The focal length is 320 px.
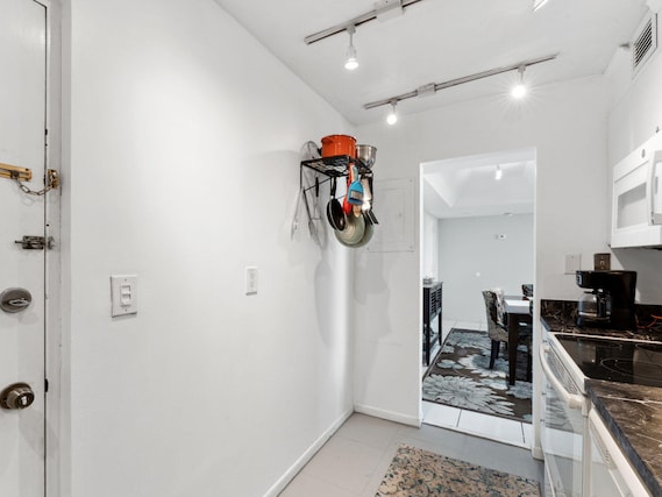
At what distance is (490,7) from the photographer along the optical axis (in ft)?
4.77

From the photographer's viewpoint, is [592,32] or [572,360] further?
[592,32]

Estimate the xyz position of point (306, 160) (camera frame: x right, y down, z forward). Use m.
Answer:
(-0.16, -0.57, 2.06)

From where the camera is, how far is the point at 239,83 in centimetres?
155

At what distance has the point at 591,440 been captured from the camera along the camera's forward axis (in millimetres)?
994

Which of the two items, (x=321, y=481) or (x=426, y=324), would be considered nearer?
(x=321, y=481)

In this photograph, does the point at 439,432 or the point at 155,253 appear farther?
the point at 439,432

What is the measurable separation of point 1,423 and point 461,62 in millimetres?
2478

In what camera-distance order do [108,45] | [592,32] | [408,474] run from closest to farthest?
[108,45]
[592,32]
[408,474]

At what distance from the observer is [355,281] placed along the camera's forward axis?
9.04 ft

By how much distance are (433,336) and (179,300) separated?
4.17m

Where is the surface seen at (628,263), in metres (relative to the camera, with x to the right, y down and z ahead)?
(1.75, 0.09, 1.93)

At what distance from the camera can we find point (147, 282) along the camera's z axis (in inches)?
43.9

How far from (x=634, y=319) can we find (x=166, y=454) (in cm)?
233

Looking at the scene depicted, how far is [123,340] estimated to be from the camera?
3.40 ft

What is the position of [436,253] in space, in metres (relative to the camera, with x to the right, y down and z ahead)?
(2.20, 0.10, 6.71)

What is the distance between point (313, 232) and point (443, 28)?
1311 millimetres

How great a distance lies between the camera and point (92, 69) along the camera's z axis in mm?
952

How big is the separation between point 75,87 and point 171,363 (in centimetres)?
96

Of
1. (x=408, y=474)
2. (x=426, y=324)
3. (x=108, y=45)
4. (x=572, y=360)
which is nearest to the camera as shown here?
(x=108, y=45)

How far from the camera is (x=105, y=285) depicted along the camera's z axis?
985 millimetres

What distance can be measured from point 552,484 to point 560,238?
1.38m

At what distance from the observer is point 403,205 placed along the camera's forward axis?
260 cm
